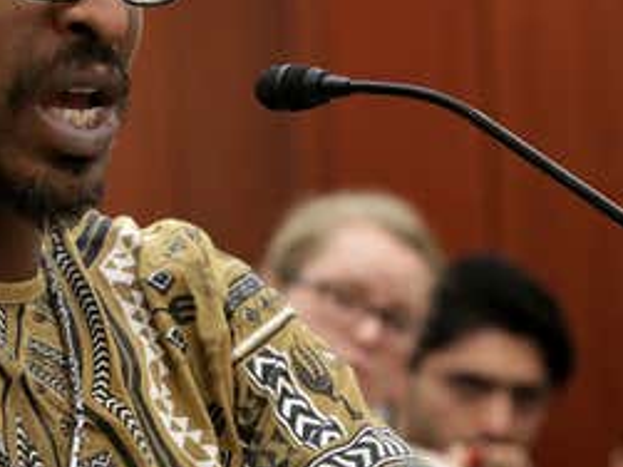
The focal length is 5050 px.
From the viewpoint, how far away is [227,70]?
47.6 ft

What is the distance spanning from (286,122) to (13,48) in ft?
33.8

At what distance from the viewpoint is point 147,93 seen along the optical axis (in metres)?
15.1

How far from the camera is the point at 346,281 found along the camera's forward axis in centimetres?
972

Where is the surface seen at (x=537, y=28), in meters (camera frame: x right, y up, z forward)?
(0.68, 0.61, 15.14)

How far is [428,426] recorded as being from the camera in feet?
32.5

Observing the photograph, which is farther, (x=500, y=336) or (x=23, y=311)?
(x=500, y=336)

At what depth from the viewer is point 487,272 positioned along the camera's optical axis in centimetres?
1012

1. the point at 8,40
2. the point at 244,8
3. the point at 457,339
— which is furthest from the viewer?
the point at 244,8

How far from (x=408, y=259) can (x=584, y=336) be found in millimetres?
5627

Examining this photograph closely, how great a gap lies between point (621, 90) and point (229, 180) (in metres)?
1.54

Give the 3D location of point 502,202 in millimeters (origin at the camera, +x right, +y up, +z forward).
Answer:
(569, 92, 15056)

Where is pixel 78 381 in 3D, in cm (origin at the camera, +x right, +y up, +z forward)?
(-20, -12, 422)

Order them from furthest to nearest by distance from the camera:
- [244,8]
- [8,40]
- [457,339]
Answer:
[244,8], [457,339], [8,40]

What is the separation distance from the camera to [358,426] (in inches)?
179

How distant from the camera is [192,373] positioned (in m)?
4.45

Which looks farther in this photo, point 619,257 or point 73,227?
point 619,257

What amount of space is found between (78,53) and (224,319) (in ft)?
1.88

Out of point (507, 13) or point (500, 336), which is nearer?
point (500, 336)

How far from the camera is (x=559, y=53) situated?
15234 mm

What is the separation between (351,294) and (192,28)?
507cm

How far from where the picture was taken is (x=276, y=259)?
9.96 metres

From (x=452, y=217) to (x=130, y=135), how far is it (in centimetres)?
104
